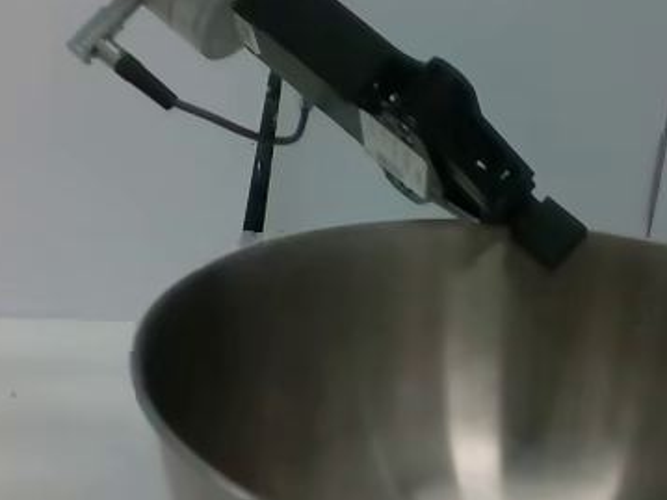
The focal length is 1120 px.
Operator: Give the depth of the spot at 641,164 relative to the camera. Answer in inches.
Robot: 26.4 inches
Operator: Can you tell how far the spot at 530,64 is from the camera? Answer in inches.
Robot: 29.2 inches
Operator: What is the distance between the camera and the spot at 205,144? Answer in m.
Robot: 0.914 meters
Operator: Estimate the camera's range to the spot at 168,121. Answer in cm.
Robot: 88.8 centimeters
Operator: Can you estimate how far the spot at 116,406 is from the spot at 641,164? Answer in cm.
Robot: 33.9 centimeters
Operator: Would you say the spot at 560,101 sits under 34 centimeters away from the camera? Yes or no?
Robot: no
